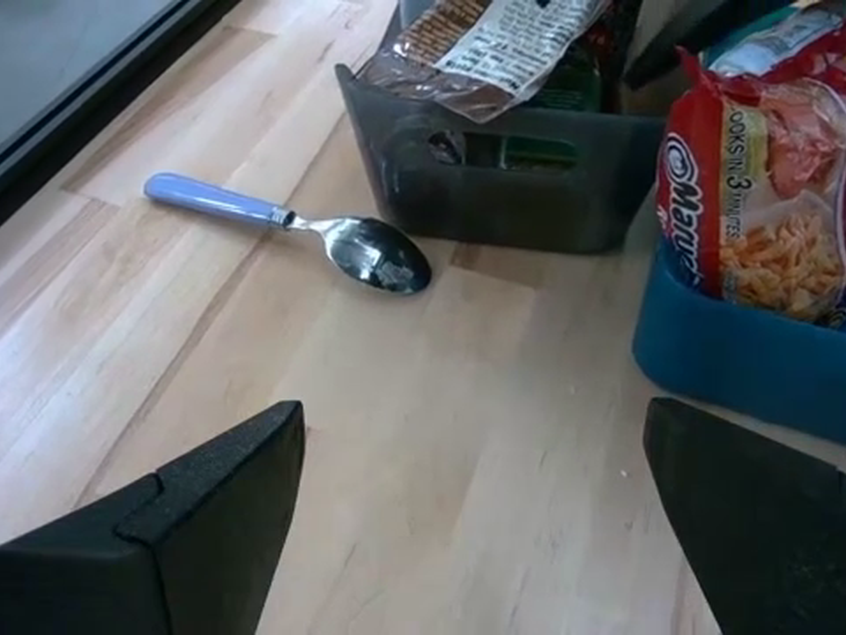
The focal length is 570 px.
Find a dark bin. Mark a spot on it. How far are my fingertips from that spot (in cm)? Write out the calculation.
Where the fingertips would meet: at (477, 423), depth: about 11.0 cm
Dark bin: at (534, 207), depth: about 24.3 cm
Ahead = object depth - fingertip depth = 24.3 - 11.0 = 13.3 cm
Right of the fingertips: about 3.7 cm
Down from the fingertips: about -6.8 cm
Total distance = sqrt(ahead^2 + right^2 + down^2) = sqrt(13.3^2 + 3.7^2 + (-6.8)^2) = 15.4 cm
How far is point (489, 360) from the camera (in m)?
0.238
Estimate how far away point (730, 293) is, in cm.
17.9
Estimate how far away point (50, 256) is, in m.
0.281
